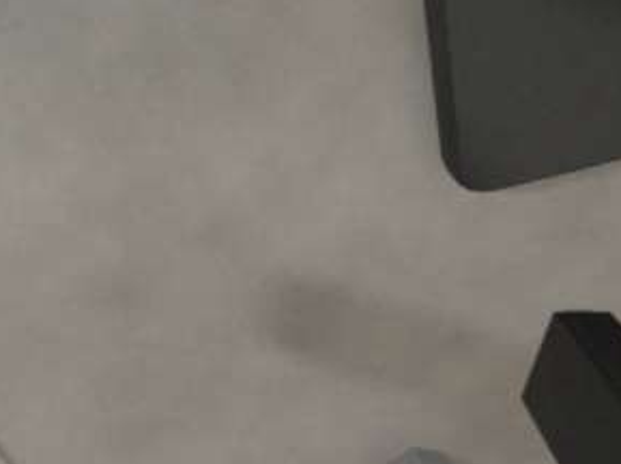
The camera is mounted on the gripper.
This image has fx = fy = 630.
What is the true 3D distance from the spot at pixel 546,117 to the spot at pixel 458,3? Around 35mm.
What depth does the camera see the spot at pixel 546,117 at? Roughly 145mm.
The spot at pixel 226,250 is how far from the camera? It's roughly 161mm from the lens.
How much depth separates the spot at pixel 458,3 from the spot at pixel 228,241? Roughly 34mm farther from the camera.
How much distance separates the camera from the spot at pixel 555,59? Depth: 137mm.
